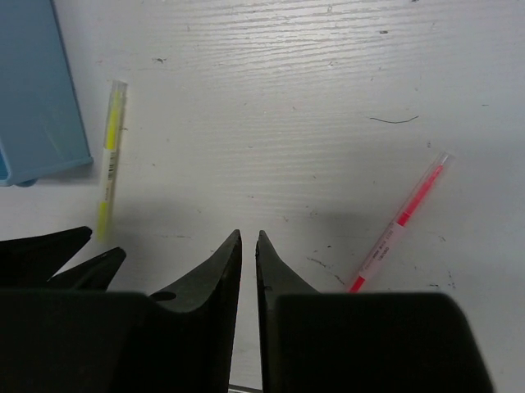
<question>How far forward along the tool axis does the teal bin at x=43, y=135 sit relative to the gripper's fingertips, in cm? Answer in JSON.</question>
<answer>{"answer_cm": 9.5}</answer>
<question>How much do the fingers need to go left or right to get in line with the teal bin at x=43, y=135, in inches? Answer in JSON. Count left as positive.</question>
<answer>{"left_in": 5.9}</answer>
